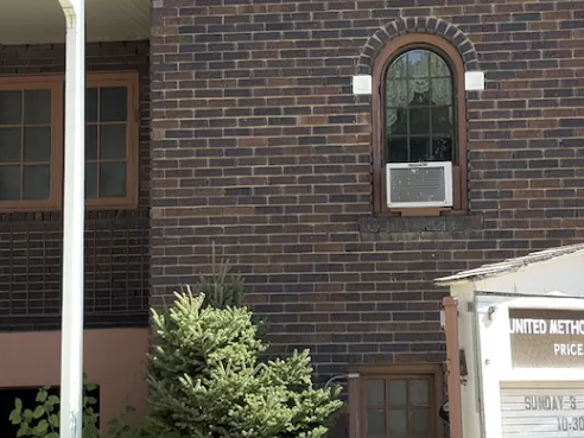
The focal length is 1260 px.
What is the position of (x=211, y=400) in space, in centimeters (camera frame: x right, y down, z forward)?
(-52, 119, 826)

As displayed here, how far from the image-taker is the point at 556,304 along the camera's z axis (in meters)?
6.17

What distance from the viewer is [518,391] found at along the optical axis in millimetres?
6060

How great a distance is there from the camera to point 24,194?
12.2m

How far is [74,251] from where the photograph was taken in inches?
341

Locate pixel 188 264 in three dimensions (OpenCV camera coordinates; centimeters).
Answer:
(-80, 35, 966)

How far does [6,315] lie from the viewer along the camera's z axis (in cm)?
1179

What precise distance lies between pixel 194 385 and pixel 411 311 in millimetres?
2004

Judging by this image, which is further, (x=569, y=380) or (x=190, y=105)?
(x=190, y=105)

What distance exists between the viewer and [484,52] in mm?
9726

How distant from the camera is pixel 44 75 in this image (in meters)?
12.2

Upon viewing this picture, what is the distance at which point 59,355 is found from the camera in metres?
10.6

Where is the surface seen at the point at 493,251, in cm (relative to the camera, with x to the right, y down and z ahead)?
(152, 24, 956)

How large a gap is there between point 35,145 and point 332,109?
378 centimetres

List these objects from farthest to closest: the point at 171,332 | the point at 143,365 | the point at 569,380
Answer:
the point at 143,365
the point at 171,332
the point at 569,380

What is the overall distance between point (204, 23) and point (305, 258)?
2017mm

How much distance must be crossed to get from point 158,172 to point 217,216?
577mm

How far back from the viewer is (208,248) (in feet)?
31.7

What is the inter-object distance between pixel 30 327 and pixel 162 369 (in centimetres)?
349

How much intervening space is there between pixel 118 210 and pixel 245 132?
8.50ft

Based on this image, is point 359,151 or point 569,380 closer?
point 569,380

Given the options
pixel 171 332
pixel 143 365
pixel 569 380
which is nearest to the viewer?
pixel 569 380

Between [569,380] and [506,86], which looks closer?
[569,380]
